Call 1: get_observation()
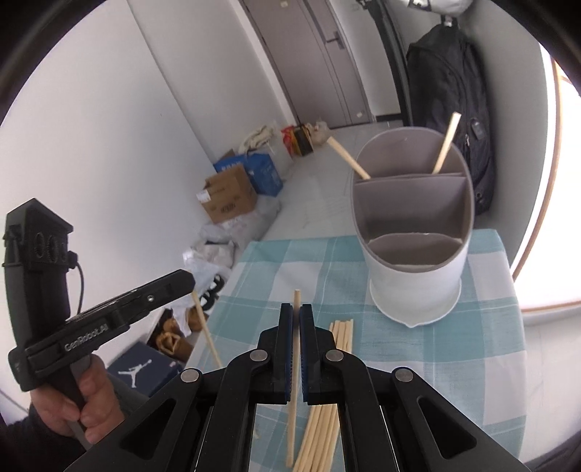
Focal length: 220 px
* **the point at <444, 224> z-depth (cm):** 18.4
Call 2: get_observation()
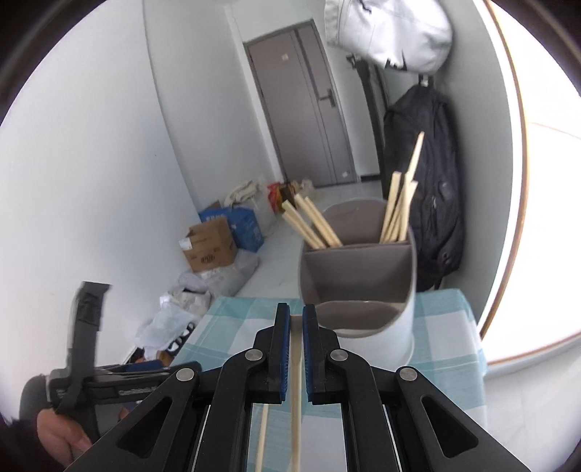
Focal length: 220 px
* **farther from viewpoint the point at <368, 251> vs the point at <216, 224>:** point at <216, 224>
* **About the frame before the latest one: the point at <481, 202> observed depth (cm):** 34.0
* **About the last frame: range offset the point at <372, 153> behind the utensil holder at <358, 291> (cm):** 194.6
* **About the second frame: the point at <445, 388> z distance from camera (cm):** 17.6
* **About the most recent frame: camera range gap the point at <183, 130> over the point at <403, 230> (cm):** 106.2
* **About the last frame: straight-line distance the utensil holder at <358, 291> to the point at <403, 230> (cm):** 8.0
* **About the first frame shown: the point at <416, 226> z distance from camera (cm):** 20.3
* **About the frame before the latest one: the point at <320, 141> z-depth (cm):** 188.5
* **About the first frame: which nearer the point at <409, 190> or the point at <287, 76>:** point at <409, 190>
